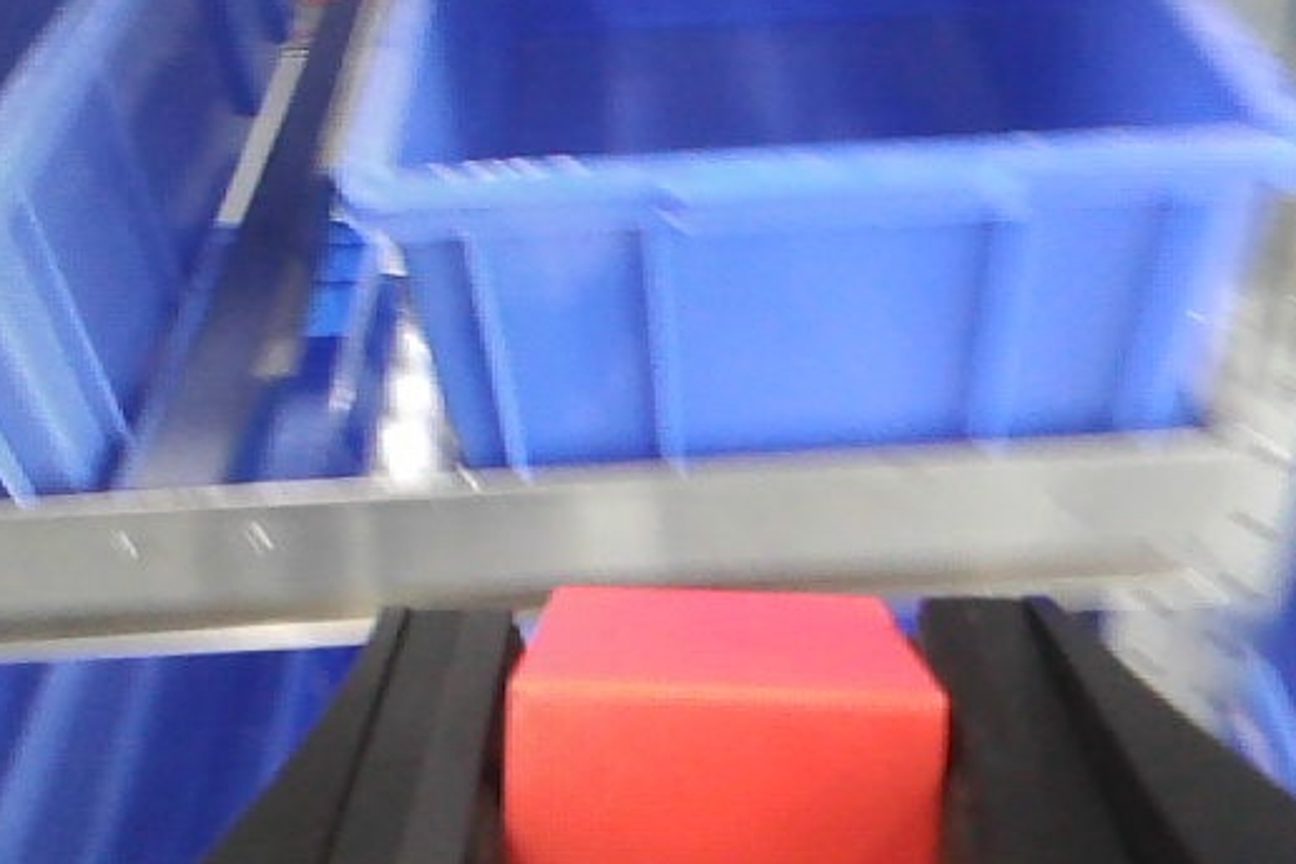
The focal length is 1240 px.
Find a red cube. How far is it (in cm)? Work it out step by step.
Pixel: (727, 792)
Edge pixels: (506, 789), (943, 789)
Span in the image = 943 − 506 = 437 px
Real span ≈ 3.4 cm
Depth = focal length × real span / span in the image = 1240 × 3.4 / 437 = 9.6 cm
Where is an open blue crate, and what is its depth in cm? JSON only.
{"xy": [812, 114], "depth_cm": 79.2}
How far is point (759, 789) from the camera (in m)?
0.10
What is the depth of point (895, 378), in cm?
52.1
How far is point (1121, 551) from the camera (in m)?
0.57
